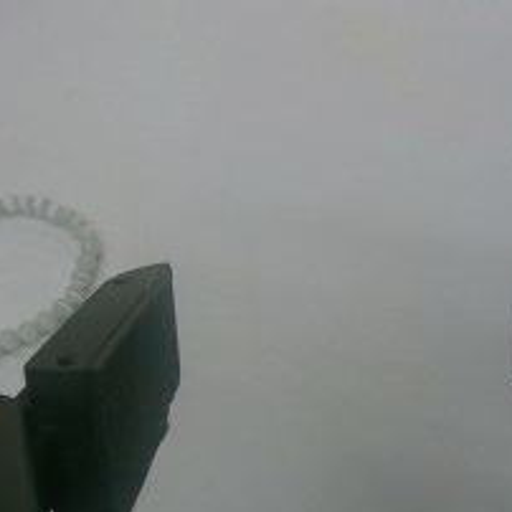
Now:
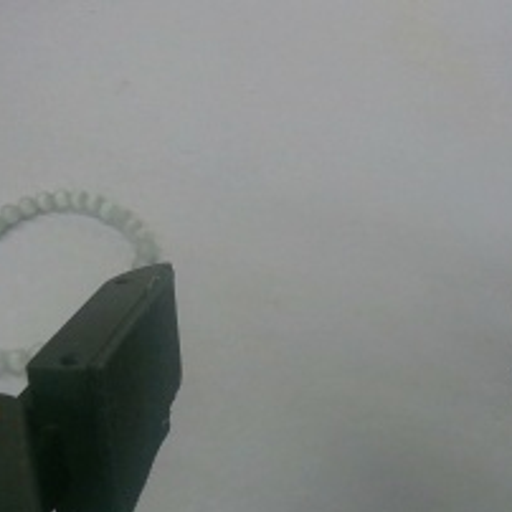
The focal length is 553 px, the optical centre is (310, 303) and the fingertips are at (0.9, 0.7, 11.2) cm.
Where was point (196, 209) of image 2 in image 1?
[141, 206]
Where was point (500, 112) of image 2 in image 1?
[443, 108]
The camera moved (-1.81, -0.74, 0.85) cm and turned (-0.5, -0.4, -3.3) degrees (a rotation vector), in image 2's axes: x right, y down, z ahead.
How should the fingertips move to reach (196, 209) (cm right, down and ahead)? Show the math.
Match in image 1: (141, 206)
Lens distortion: small
Without the rotation = (141, 206) rotated by (0.5, 0.4, 3.3) degrees = (151, 192)
Disparity in x = 151 - 196 = -45 px
Pixels from centre = 151 - 310 = -159 px
Depth = (focal length * move right - pixels from centre * move ahead) / disparity = (553 * (-1.81) - (-159) * 0.85) / (-45) = (-1000.93 - (-135.15)) / (-45) = -865.78 / (-45) = 19.2 cm
Right of the camera = (x - centre x) * depth / focal length = (196 - 310) * 19.2 / 553 = -4.0 cm
Down from the camera = (y - centre y) * depth / focal length = (209 - 303) * 19.2 / 553 = -3.3 cm
From the fingertips = (right, down, depth) - fingertips = (-4.0, -3.3, 19.2) - (0.9, 0.7, 11.2) = (-4.9, -4.0, 8.0) cm
Between the fingers? no
